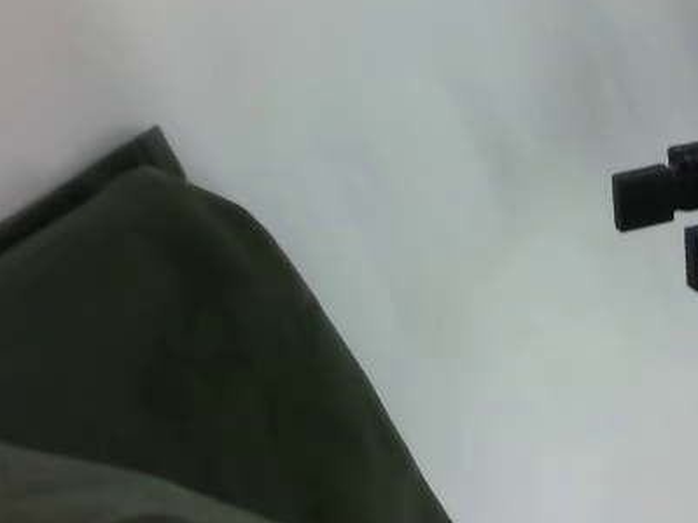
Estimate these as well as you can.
What is the distance between pixel (557, 471) and pixel (2, 359), measured point to point in mm? Digits only.

224

how far is it pixel (315, 369) to pixel (167, 98)
I need it in mm. Digits only.

93

What's the range from the camera to pixel (2, 359) in mm? Digits only.

263

How far off is pixel (167, 98) from whoever took this picture in mm? Digits only.

320

Does the camera see pixel (485, 168) at a greater distance than pixel (315, 369)? (yes/no)

Yes.

How far does the camera sit from pixel (620, 522) in mm? Digits only.

425

How far from the camera would you say pixel (502, 397) is in mm? Digits only.

393

depth from camera for pixel (557, 471)
I need it in mm. Digits only.

405

